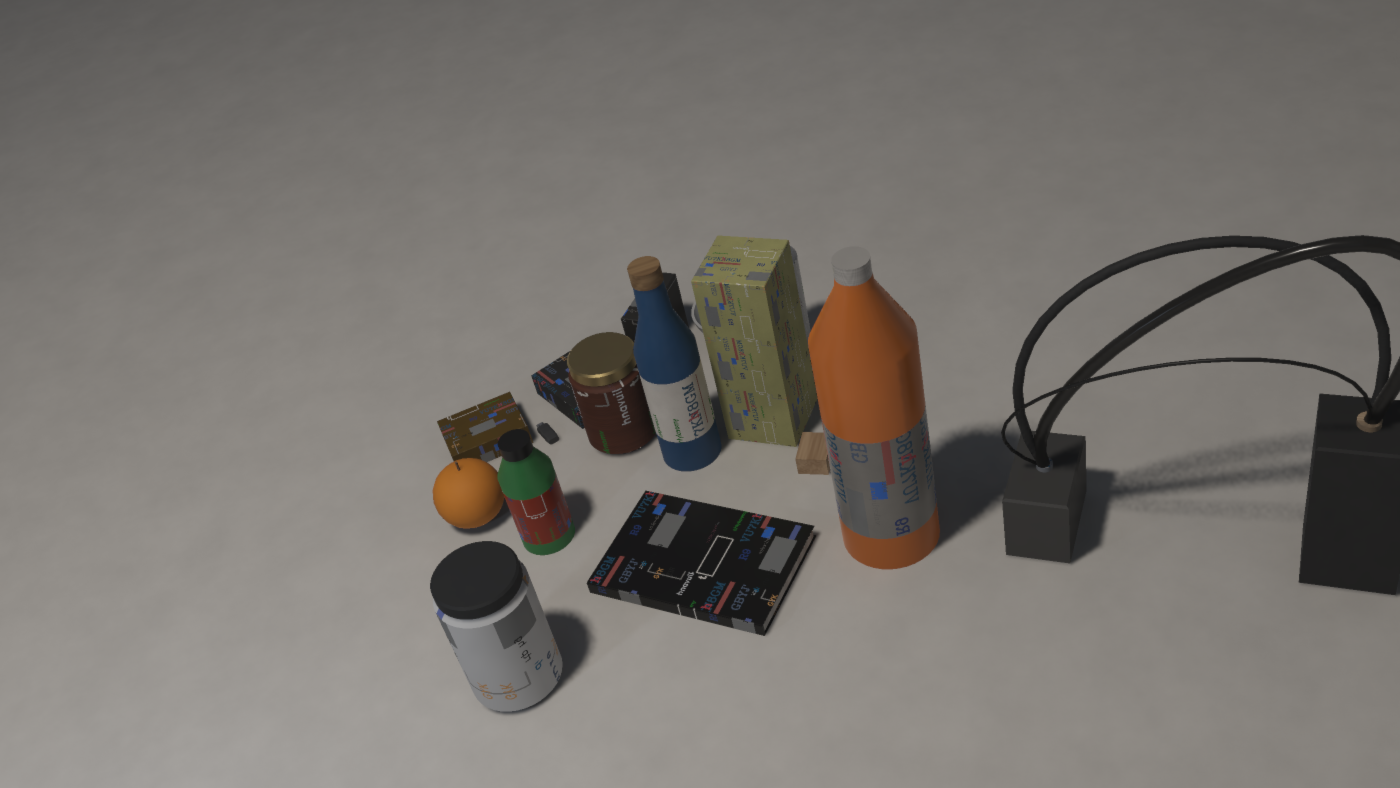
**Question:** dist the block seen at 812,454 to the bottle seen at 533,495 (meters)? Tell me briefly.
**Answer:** approx 0.3 m

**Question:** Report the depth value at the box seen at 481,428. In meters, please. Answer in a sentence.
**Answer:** The box seen at 481,428 sits about 1.5 m away.

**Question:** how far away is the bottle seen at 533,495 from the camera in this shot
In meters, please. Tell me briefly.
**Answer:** Roughly 1.3 m.

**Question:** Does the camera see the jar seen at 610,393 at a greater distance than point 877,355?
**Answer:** yes

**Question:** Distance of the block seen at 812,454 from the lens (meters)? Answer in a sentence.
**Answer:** The depth is 1.4 m.

